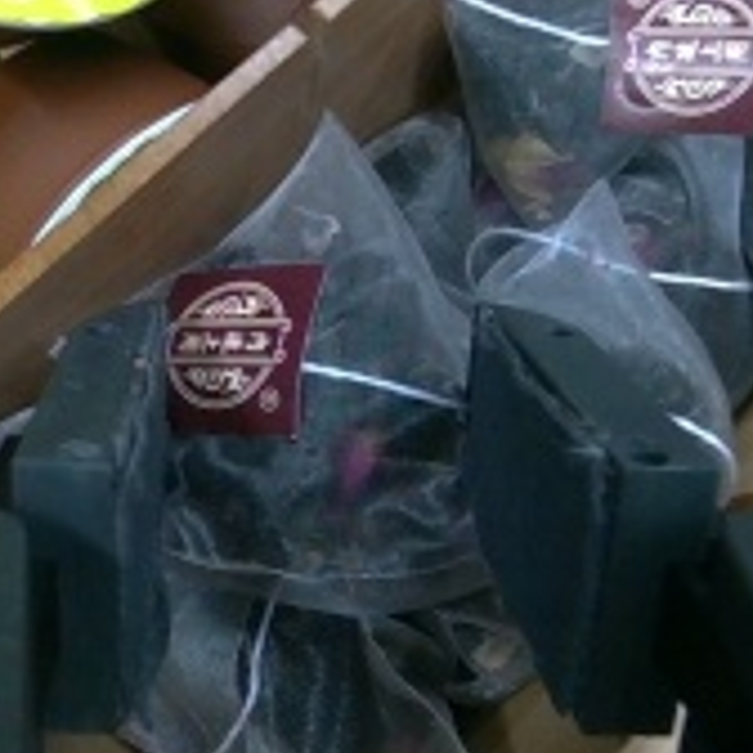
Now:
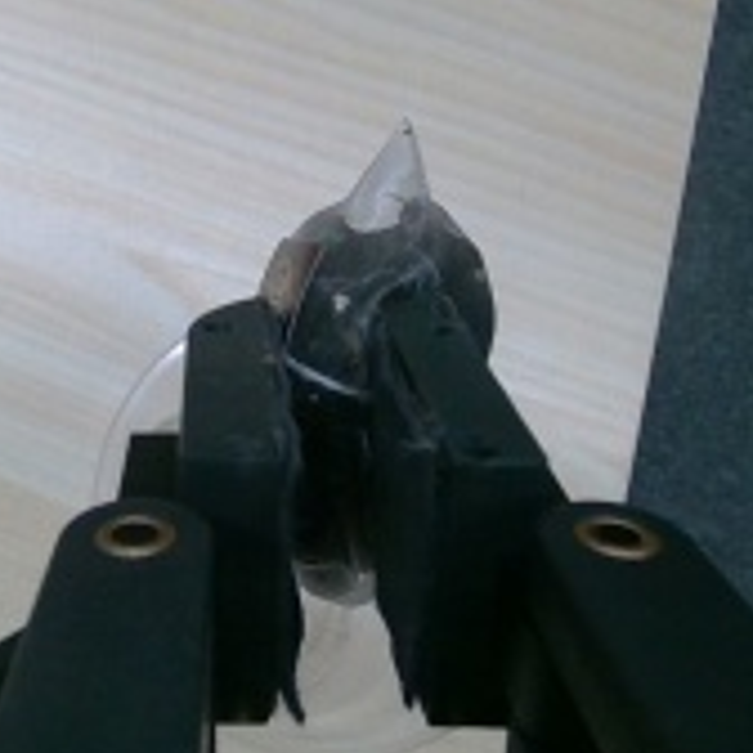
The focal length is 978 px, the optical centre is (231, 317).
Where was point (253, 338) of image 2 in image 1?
on the gripper
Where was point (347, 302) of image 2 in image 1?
moved
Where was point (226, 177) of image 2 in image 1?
out of view
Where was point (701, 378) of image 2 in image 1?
out of view
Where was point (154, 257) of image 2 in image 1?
out of view
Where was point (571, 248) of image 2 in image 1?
out of view
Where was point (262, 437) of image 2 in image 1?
on the gripper
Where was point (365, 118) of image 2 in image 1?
out of view
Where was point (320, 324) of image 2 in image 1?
moved
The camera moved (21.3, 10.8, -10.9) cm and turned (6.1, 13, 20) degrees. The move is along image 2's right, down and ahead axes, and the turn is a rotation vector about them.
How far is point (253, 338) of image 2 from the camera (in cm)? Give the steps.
In image 1: it moves with the camera, so can't triangulate
Depth by eye ~ 10.4 cm
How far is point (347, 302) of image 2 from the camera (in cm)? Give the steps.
In image 1: it moved, so can't triangulate
Depth by eye ~ 11.4 cm
